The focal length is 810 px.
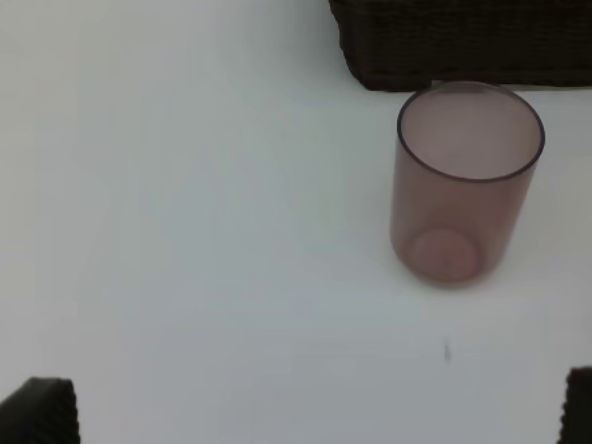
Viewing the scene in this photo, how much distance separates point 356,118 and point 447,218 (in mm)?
152

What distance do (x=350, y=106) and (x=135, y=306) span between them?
0.20m

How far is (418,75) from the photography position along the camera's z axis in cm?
52.0

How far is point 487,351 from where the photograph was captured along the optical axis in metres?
0.41

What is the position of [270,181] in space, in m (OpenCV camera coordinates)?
(-0.015, -0.025, 0.487)

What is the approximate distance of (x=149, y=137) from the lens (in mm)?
510

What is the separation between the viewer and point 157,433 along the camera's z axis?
15.28 inches

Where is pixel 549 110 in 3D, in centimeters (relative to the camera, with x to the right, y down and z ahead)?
(16.4, -7.2, 52.3)

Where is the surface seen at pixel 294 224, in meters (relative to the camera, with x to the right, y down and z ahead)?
(-0.001, 0.001, 0.467)

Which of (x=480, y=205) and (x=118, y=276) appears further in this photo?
(x=118, y=276)

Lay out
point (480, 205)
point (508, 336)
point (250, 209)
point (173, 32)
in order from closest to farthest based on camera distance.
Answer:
point (480, 205)
point (508, 336)
point (250, 209)
point (173, 32)

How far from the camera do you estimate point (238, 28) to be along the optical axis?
575 mm

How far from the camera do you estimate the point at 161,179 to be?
48.8 cm

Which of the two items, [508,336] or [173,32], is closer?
[508,336]

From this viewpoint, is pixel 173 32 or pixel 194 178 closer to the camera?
pixel 194 178

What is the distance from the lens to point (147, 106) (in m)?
0.53

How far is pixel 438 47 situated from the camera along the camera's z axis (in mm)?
496

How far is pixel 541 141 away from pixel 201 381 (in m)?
0.20

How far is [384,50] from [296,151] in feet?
0.27

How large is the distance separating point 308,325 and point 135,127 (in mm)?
182

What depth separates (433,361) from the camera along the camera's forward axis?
1.349 ft

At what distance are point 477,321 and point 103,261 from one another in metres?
0.20

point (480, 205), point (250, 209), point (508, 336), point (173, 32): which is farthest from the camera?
point (173, 32)
